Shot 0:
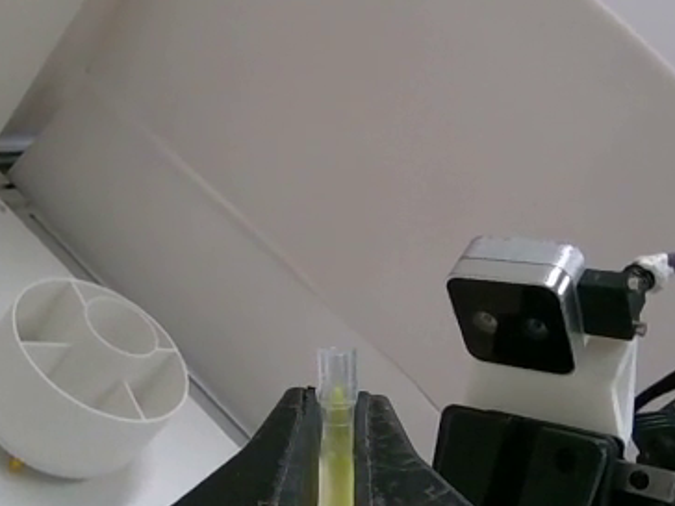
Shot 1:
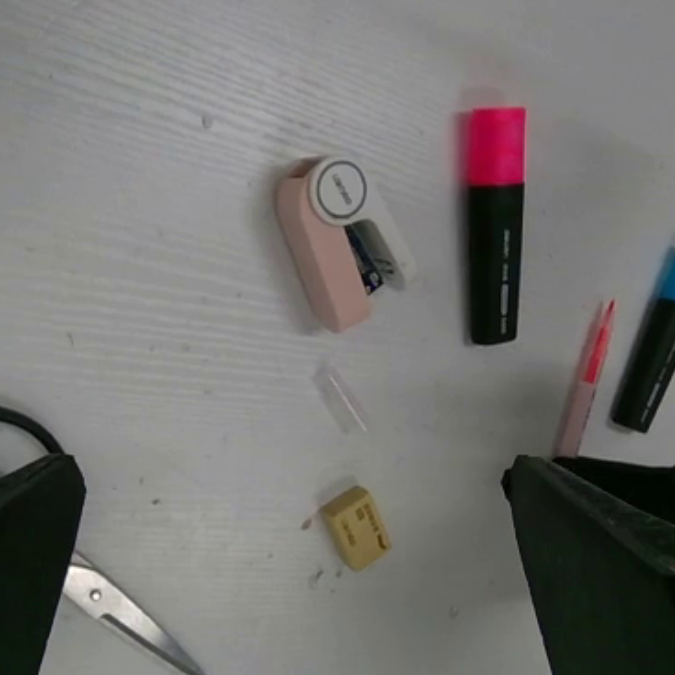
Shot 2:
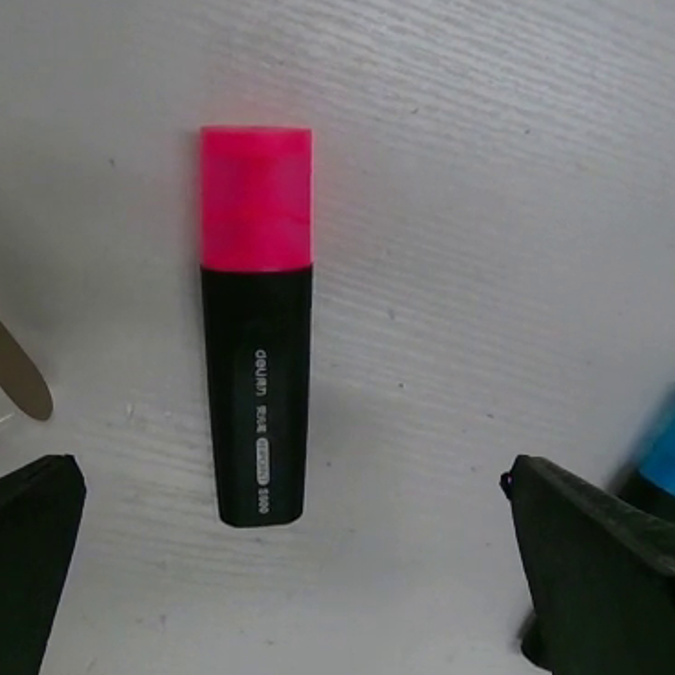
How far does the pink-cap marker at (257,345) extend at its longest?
About 10.4 cm.

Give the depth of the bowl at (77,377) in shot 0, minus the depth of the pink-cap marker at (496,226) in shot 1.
22.6 cm.

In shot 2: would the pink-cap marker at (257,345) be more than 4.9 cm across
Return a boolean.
False

